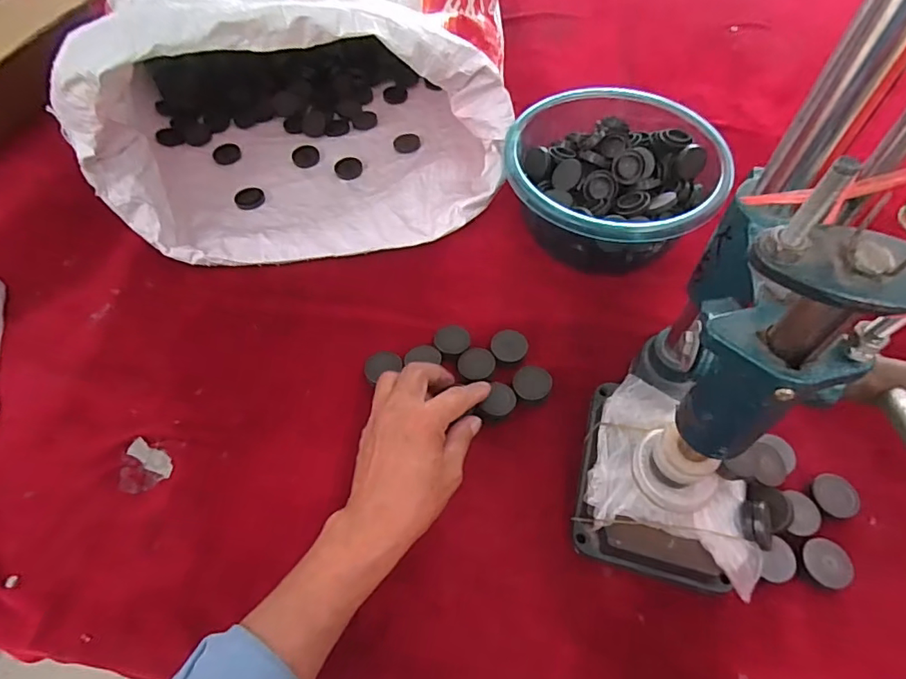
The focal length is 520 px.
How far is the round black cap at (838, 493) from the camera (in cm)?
39.6
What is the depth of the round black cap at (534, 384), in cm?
45.4
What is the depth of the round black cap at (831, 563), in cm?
37.1
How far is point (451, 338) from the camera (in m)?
0.477
